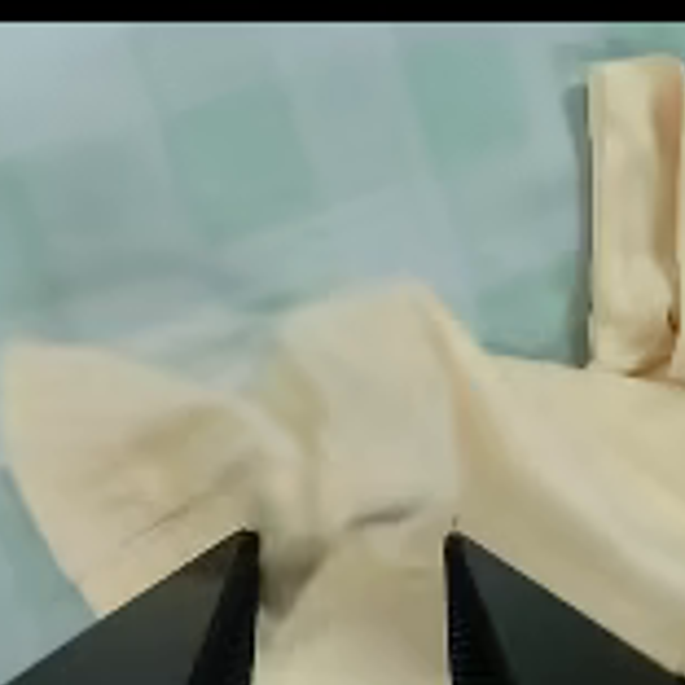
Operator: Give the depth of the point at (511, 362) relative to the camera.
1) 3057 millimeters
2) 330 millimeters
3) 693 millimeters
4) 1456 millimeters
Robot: 2
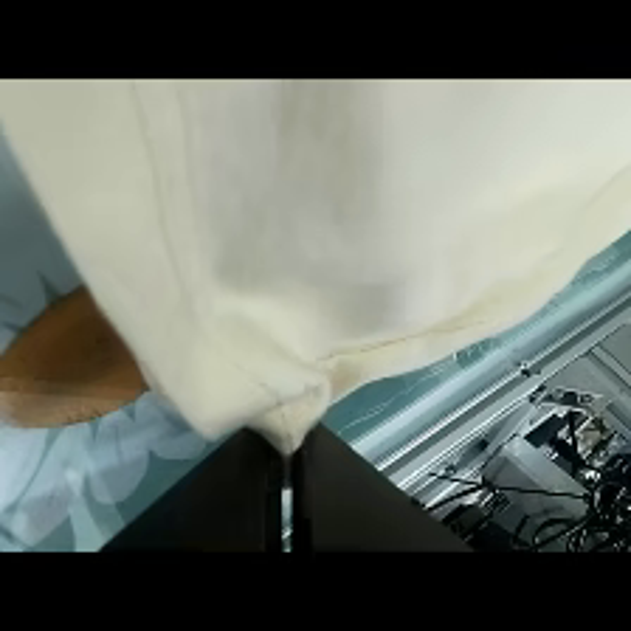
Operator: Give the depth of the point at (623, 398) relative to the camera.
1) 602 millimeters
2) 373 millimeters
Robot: 2
